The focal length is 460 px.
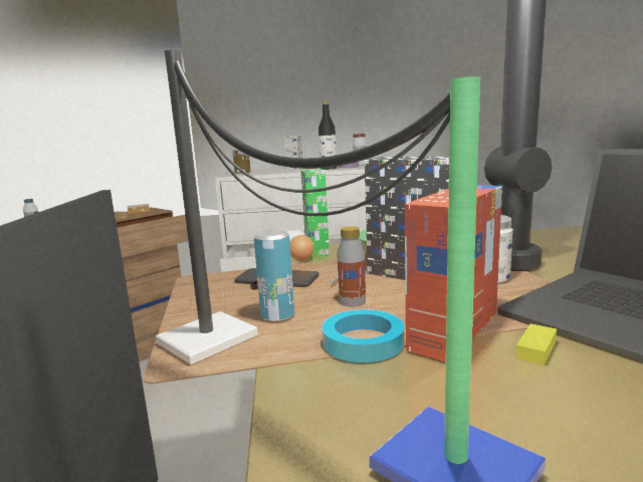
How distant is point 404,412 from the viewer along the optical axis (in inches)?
18.26

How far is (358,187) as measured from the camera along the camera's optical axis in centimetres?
199.5

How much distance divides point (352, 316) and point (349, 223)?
1.40 metres

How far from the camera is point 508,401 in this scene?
473 millimetres

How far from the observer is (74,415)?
81.7 centimetres

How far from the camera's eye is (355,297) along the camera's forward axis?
728 millimetres

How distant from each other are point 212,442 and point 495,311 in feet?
3.50

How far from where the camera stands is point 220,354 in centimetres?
59.8

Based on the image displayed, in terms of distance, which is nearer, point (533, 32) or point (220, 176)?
point (533, 32)

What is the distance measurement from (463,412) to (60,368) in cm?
70.5

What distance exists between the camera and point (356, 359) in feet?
1.84

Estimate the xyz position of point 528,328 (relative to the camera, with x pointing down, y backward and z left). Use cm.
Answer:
(11.4, -59.1, -26.9)

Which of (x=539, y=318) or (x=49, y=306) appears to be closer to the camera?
(x=539, y=318)

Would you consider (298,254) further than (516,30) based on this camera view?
Yes

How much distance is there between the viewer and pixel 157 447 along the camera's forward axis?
1388 millimetres

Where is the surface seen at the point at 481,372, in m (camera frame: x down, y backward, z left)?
(0.152, -0.530, -0.186)

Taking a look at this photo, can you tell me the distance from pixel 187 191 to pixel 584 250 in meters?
0.67
